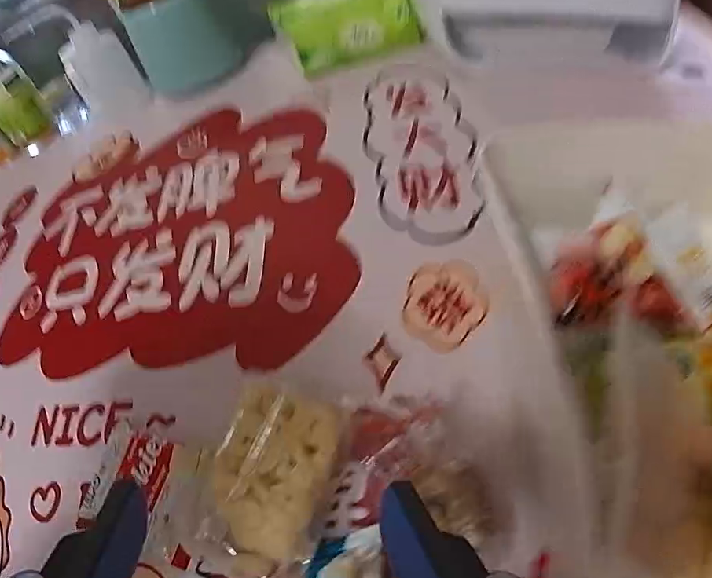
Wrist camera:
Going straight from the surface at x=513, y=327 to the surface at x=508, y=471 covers 3.2 inches.
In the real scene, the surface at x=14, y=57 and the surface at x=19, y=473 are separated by 21.3 inches, point to point.
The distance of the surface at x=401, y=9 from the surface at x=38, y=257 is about 17.1 inches.
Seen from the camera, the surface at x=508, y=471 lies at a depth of 8.6 inches.
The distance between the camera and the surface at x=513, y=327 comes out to 10.4 inches.
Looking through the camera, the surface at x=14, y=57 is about 18.5 inches away.
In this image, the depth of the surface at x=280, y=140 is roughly 15.9 inches.
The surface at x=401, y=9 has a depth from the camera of 16.7 inches.
